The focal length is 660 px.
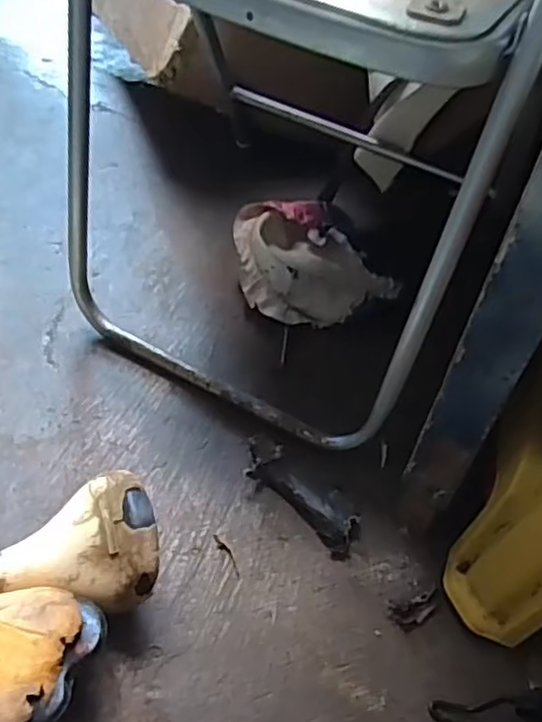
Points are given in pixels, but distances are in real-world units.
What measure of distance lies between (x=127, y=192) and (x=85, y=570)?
647mm

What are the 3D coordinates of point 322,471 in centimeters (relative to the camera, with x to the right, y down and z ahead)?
(6.1, 13.5, 78.6)

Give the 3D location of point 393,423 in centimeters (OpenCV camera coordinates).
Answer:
(14.2, 7.7, 77.6)

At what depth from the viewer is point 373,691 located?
23.63 inches

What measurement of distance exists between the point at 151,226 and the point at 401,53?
554 millimetres

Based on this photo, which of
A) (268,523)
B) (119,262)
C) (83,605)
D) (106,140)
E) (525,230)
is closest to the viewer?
(525,230)

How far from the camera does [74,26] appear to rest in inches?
26.94

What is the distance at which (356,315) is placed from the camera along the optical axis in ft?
2.864

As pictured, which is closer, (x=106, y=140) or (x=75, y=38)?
(x=75, y=38)

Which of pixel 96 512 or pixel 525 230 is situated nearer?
pixel 525 230

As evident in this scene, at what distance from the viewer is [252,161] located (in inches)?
43.22

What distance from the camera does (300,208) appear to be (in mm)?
969

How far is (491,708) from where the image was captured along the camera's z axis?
0.571m

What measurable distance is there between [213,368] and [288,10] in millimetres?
414

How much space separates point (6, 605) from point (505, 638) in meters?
0.473

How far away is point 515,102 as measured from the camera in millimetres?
533

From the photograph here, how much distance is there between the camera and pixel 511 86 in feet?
1.743

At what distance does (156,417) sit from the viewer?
2.583 ft

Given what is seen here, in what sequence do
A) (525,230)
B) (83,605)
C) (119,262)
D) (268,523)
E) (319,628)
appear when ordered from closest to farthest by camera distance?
1. (525,230)
2. (83,605)
3. (319,628)
4. (268,523)
5. (119,262)

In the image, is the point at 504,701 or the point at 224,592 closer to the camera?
the point at 504,701

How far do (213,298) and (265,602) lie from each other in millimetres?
430

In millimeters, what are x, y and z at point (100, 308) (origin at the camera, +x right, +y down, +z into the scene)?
(-222, -63, 881)

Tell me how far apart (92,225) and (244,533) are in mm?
526
